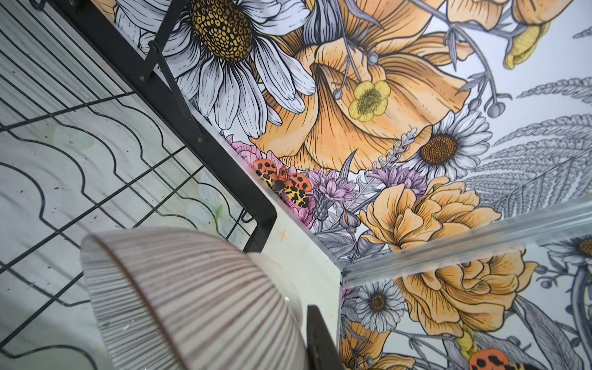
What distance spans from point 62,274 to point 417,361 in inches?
20.32

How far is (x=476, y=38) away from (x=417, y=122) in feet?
0.36

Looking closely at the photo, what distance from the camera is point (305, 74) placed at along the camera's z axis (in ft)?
1.14

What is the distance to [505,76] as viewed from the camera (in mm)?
302

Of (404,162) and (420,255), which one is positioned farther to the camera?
(420,255)

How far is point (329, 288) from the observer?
465 millimetres

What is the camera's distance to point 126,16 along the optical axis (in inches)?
14.12

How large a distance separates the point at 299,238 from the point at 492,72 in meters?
0.40

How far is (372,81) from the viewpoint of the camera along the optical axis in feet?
1.10

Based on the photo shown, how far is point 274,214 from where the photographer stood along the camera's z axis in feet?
1.07

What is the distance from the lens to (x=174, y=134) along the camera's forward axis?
307mm

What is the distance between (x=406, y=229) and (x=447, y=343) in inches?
7.86

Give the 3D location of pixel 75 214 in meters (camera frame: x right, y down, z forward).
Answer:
(-0.212, 0.026, 0.196)

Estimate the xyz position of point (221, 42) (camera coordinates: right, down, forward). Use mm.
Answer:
(-120, -212, 348)

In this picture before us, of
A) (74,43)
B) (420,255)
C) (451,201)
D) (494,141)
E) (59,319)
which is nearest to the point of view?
(59,319)

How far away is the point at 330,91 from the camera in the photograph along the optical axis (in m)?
0.35

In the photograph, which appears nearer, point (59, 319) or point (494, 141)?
point (59, 319)

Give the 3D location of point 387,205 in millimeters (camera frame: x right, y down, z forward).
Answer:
(193, 43, 449)

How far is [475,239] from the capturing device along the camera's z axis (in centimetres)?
42.4

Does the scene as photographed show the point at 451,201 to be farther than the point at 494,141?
Yes

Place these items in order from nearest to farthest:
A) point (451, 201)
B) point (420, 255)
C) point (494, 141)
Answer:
point (494, 141) < point (451, 201) < point (420, 255)

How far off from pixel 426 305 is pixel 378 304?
103 millimetres

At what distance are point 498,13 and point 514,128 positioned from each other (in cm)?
15.2
